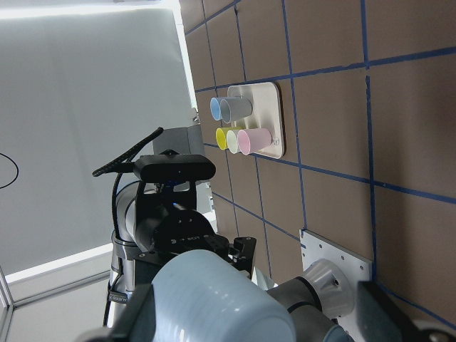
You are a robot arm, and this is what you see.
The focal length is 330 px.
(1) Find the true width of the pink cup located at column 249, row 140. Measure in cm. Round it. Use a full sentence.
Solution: From the image, the width of the pink cup located at column 249, row 140 is estimated at 7 cm.
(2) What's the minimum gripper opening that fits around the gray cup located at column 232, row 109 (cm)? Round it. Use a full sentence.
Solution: The gray cup located at column 232, row 109 is roughly 7 cm across.
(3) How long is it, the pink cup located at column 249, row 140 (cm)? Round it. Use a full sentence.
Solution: The estimate for the length of the pink cup located at column 249, row 140 is 10 cm.
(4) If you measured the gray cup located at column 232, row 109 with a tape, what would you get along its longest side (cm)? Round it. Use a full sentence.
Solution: In real life, the gray cup located at column 232, row 109 is about 10 cm long.
